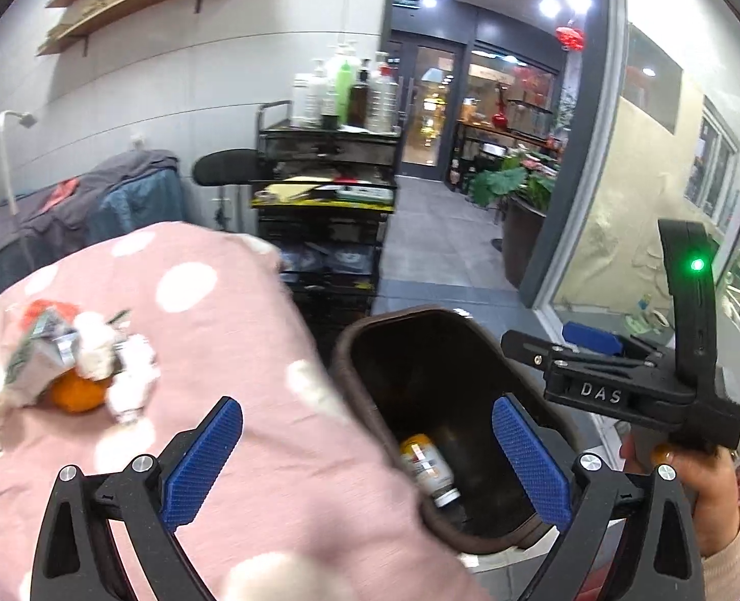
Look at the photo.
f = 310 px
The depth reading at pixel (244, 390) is 21.4 cm.
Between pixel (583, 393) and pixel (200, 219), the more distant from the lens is pixel (200, 219).
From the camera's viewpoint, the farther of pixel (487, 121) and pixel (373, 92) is pixel (487, 121).
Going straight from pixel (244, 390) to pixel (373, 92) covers 73.2 cm.
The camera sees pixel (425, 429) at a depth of 53.7 cm.
